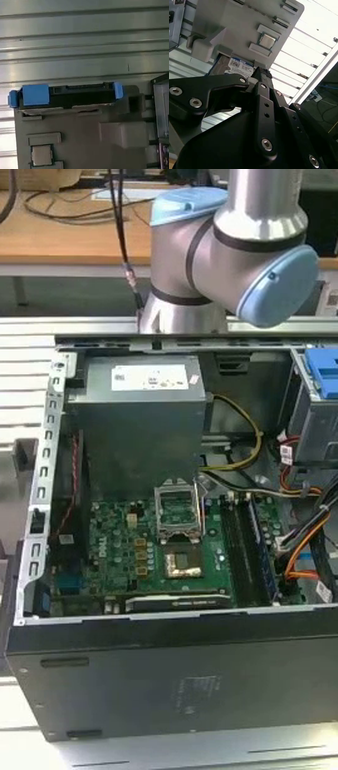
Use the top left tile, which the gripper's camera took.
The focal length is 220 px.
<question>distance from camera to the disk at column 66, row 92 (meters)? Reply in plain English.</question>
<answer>Seen from the camera, the disk at column 66, row 92 lies at a depth of 0.224m.</answer>
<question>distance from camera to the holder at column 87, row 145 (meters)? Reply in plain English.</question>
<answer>Seen from the camera, the holder at column 87, row 145 lies at a depth of 0.370m.</answer>
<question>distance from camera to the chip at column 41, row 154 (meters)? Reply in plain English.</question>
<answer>Seen from the camera, the chip at column 41, row 154 lies at a depth of 0.358m.</answer>
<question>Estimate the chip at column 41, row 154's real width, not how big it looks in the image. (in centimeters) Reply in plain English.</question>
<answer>The physical width of the chip at column 41, row 154 comes out to 3.3cm.</answer>
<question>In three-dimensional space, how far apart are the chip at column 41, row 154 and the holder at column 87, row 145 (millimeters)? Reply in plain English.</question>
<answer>In the real scene, the chip at column 41, row 154 and the holder at column 87, row 145 are separated by 80mm, point to point.</answer>
